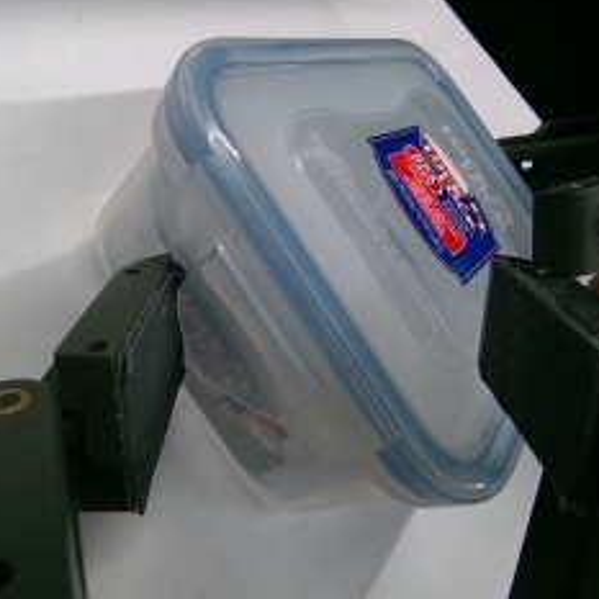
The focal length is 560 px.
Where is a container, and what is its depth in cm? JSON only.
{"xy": [325, 188], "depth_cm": 10.1}
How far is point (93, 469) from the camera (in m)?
0.066
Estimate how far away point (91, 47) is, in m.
0.160
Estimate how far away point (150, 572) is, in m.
0.104
